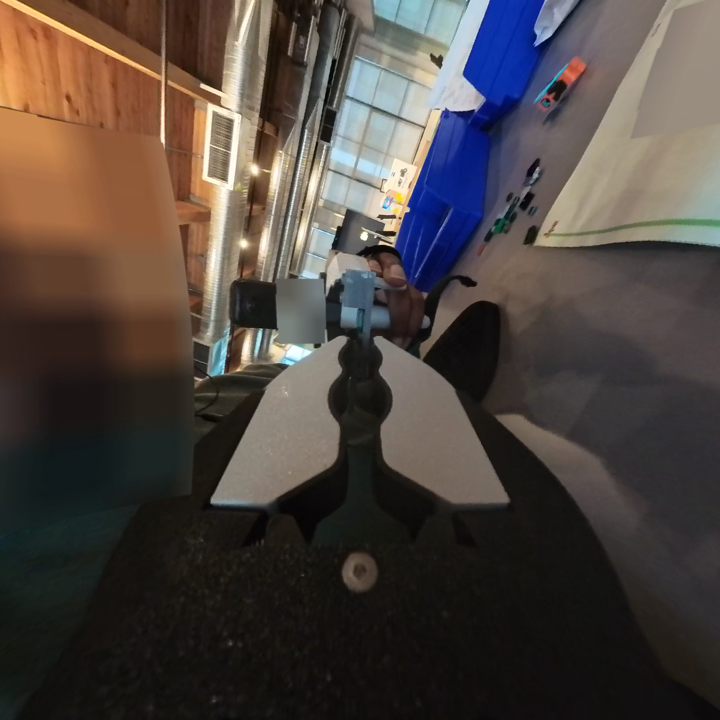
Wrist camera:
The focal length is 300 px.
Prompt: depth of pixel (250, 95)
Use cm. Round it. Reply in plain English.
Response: Depth: 313cm.

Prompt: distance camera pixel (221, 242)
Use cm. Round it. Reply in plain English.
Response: It's 370cm away.

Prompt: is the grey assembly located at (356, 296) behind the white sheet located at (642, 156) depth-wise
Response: no

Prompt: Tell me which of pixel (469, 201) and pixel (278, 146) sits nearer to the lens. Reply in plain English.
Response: Pixel (469, 201) is closest.

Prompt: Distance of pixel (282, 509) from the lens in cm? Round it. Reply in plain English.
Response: About 6cm from the camera.

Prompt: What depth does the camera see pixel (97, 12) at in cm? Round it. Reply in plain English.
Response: Looks like 229cm.

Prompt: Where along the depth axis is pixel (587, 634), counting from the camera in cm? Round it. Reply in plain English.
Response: 4cm from the camera.

